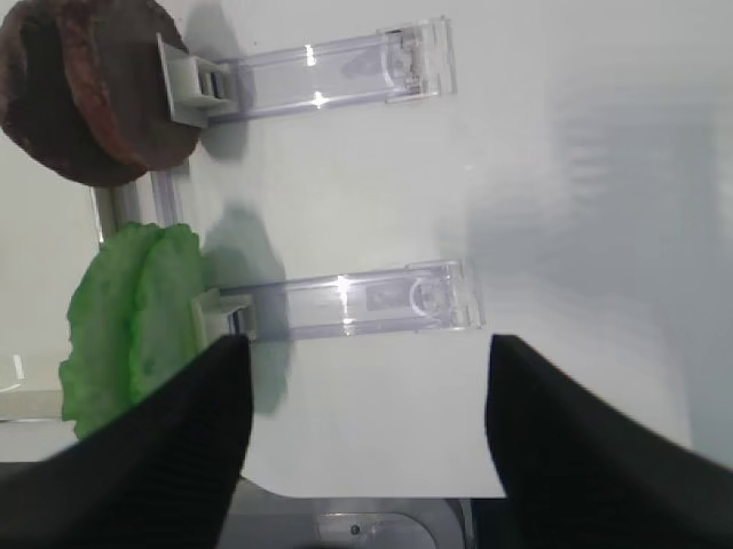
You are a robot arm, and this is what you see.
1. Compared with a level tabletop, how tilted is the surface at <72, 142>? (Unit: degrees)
about 57°
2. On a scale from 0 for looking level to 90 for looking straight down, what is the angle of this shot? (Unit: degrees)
about 76°
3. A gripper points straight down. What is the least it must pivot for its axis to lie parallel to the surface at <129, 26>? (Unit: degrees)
about 1°
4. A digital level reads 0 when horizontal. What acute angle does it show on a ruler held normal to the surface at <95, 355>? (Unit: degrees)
about 12°
